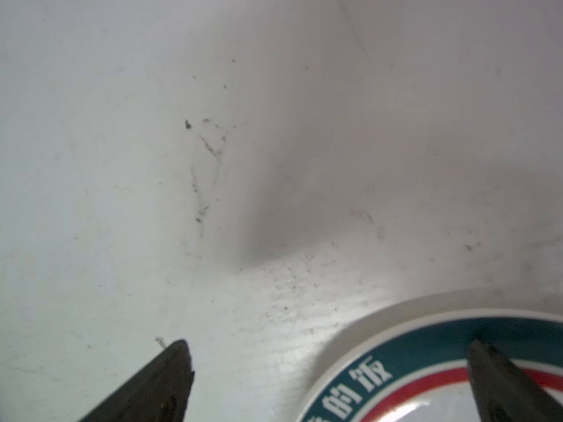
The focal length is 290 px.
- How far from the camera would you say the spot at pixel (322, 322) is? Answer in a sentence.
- Seen from the camera, the spot at pixel (322, 322) lies at a depth of 11.6 cm.
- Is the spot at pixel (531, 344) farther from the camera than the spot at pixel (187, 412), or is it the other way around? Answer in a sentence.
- Of the spot at pixel (531, 344) and the spot at pixel (187, 412), the more remote from the camera is the spot at pixel (187, 412).
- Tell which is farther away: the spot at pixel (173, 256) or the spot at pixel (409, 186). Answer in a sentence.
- Of the spot at pixel (173, 256) and the spot at pixel (409, 186), the one farther from the camera is the spot at pixel (173, 256).
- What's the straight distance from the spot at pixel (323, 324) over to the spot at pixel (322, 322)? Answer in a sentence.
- The estimated distance from the spot at pixel (322, 322) to the spot at pixel (323, 324) is 0.1 cm.
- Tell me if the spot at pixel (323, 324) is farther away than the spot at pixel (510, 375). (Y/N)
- Y
